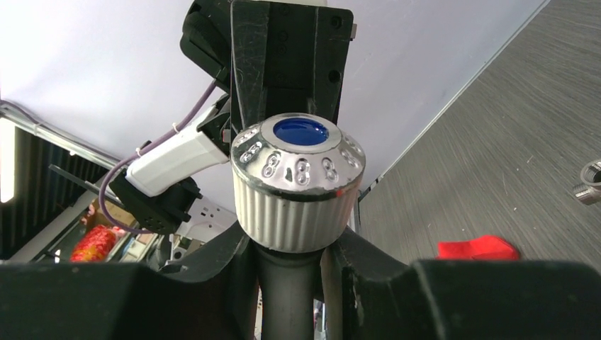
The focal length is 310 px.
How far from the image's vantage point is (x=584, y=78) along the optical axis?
359mm

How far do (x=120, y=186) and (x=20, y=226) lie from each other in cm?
422.5

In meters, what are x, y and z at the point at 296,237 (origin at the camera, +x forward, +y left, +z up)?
(0.088, 0.000, -0.018)

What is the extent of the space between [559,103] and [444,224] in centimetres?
20.9

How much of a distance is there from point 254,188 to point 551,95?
0.471m

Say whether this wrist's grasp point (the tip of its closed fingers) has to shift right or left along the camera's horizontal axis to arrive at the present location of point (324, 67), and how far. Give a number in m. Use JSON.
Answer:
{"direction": "right", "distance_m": 0.020}

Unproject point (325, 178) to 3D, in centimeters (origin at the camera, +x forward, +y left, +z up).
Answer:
(8.0, -0.8, -0.1)

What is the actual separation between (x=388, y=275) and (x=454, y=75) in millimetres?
709

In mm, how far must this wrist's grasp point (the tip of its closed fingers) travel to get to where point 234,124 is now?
84

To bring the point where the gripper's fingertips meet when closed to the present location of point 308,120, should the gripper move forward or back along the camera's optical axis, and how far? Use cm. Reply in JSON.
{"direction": "back", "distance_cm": 5.3}

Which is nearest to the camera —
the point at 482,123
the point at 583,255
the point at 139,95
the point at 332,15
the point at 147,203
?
the point at 332,15

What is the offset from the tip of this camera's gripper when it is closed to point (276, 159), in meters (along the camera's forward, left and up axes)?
(-0.069, 0.002, 0.022)

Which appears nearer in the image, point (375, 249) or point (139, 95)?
point (375, 249)

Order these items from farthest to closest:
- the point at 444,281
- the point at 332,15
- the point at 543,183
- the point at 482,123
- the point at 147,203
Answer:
1. the point at 482,123
2. the point at 147,203
3. the point at 543,183
4. the point at 332,15
5. the point at 444,281

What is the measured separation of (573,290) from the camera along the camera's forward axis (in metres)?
0.032

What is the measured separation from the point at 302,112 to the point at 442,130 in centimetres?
46.3

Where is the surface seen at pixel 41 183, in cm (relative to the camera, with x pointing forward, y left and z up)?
(340.0, 286.3, -10.4)

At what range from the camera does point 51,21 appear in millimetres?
669

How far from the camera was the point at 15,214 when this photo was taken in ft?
10.844

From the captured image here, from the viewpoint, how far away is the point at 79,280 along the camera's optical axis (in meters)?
0.033

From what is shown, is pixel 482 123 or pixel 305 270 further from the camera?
pixel 482 123

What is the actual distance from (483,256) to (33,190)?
4.342 metres

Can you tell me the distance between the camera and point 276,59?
0.630 ft

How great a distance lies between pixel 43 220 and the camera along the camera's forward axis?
3734 millimetres

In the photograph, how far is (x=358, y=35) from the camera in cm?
63.1

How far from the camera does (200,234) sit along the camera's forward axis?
49.9 centimetres
